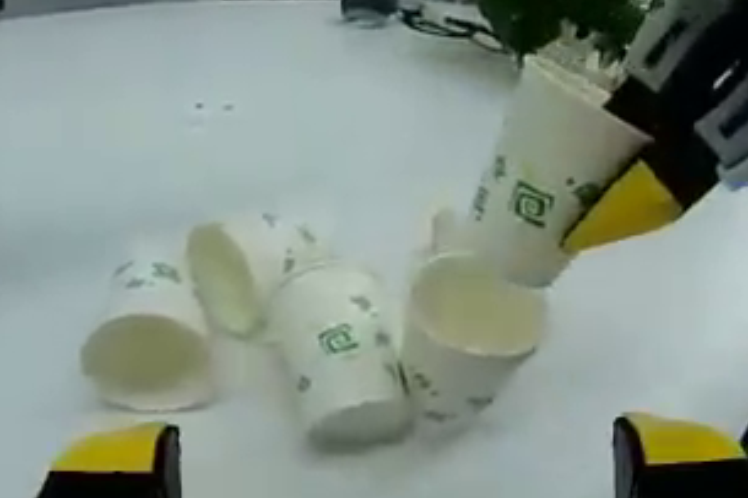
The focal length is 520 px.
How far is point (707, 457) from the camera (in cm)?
7.6
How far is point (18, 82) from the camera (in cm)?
57.5
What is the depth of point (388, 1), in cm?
106.9
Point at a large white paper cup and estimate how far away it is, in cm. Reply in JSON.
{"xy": [562, 148], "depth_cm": 19.0}
